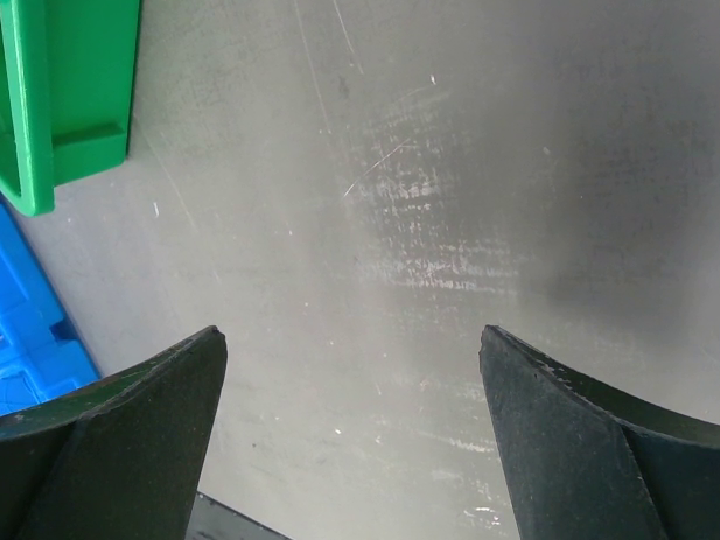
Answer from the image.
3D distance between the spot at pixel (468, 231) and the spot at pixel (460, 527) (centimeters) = 16.4
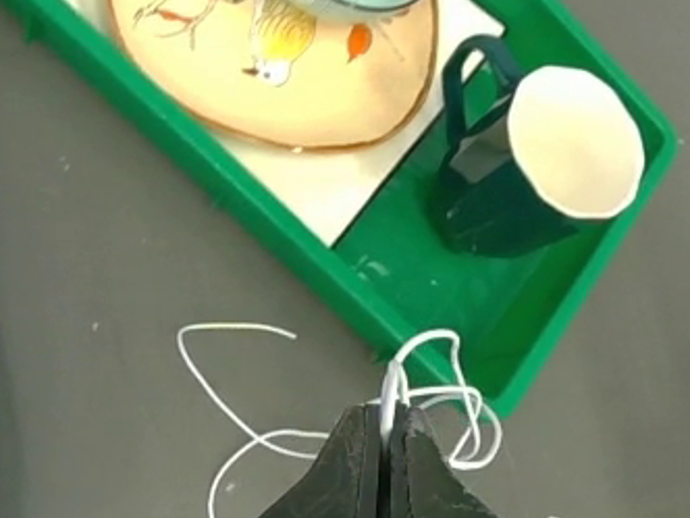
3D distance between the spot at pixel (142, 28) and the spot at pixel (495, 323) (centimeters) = 26.0
